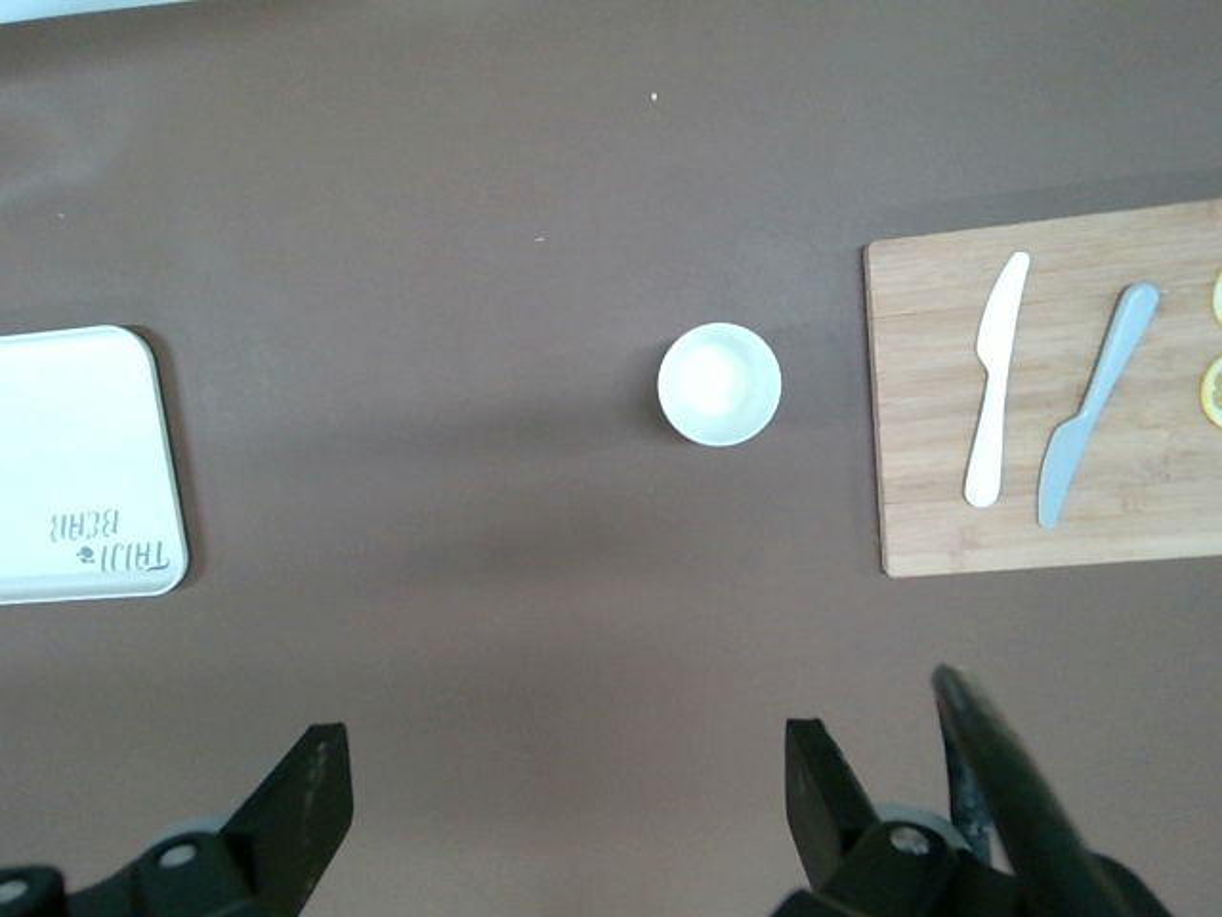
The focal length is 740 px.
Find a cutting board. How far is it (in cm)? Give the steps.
Pixel: (1142, 501)
Opposite edges: (1041, 222), (1064, 565)
Size in pixels = sqrt((1064 - 1041)**2 + (565 - 222)**2) = 344 px
Actual size ~ 23.7 cm
Depth = focal length * actual size / size in pixels = 740 * 23.7 / 344 = 51.0 cm
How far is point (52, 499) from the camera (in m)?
0.611
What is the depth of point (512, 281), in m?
0.545
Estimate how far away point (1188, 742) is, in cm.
53.8
